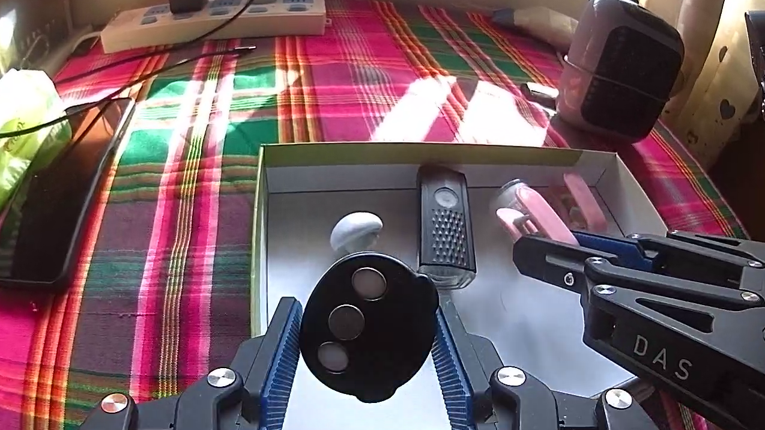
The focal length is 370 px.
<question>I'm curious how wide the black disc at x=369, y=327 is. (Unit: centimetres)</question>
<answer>I'd say 4.1 cm.</answer>
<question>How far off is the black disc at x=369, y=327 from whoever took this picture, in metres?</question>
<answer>Looks like 0.109 m.</answer>
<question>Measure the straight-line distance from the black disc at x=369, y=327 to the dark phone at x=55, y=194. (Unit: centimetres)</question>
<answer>21.5 cm</answer>
